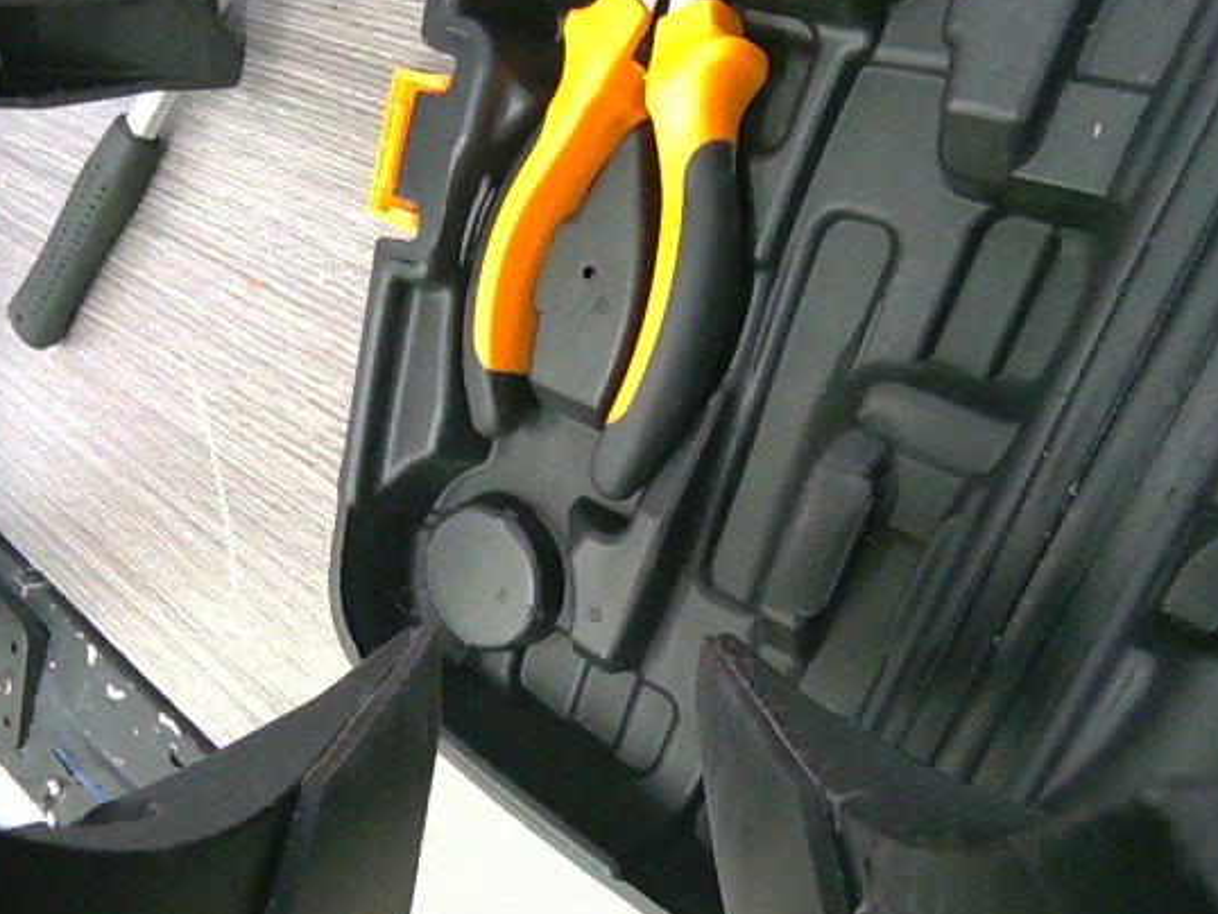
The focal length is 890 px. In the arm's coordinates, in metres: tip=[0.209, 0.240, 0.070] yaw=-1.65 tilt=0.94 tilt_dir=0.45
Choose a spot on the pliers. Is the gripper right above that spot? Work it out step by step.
Pliers: pixel (705, 78)
Going straight down, the gripper lands at: (699, 606)
Offset right in the image ≈ 0.009 m
Offset up in the image ≈ 0.099 m
Image right, in the arm's axes = (cos(yaw), sin(yaw)) = (cos(-1.65), sin(-1.65)) = (-0.079, -0.997)
Image up, in the arm's axes = (-sin(yaw), cos(yaw)) = (0.997, -0.079)
Move = offset right × image right + offset up × image up = 0.009 × (-0.079, -0.997) + 0.099 × (0.997, -0.079) = (0.098, -0.017) m
Target = tip + move = (0.209, 0.240) + (0.098, -0.017) = (0.307, 0.223) m
Distance to move = √(0.098² + (-0.017)²) = 0.099 m
Lined up (within 0.02 m)? 0.099 ≥ 0.02, so no
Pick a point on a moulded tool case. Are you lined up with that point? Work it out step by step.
Moulded tool case: pixel (990, 480)
Going straight down, the gripper lands at: (699, 606)
Offset right in the image ≈ 0.059 m
Offset up in the image ≈ 0.029 m
Image right, in the arm's axes = (cos(yaw), sin(yaw)) = (cos(-1.65), sin(-1.65)) = (-0.079, -0.997)
Image up, in the arm's axes = (-sin(yaw), cos(yaw)) = (0.997, -0.079)
Move = offset right × image right + offset up × image up = 0.059 × (-0.079, -0.997) + 0.029 × (0.997, -0.079) = (0.024, -0.061) m
Target = tip + move = (0.209, 0.240) + (0.024, -0.061) = (0.233, 0.179) m
Distance to move = √(0.024² + (-0.061)²) = 0.066 m
Lined up (within 0.02 m)? 0.066 ≥ 0.02, so no
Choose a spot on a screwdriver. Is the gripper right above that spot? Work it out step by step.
Screwdriver: pixel (116, 179)
Going straight down, the gripper lands at: (699, 606)
Offset right in the image ≈ -0.219 m
Offset up in the image ≈ 0.124 m
Image right, in the arm's axes = (cos(yaw), sin(yaw)) = (cos(-1.65), sin(-1.65)) = (-0.079, -0.997)
Image up, in the arm's axes = (-sin(yaw), cos(yaw)) = (0.997, -0.079)
Move = offset right × image right + offset up × image up = -0.219 × (-0.079, -0.997) + 0.124 × (0.997, -0.079) = (0.141, 0.209) m
Target = tip + move = (0.209, 0.240) + (0.141, 0.209) = (0.350, 0.449) m
Distance to move = √(0.141² + 0.209²) = 0.252 m
Lined up (within 0.02 m)? 0.252 ≥ 0.02, so no
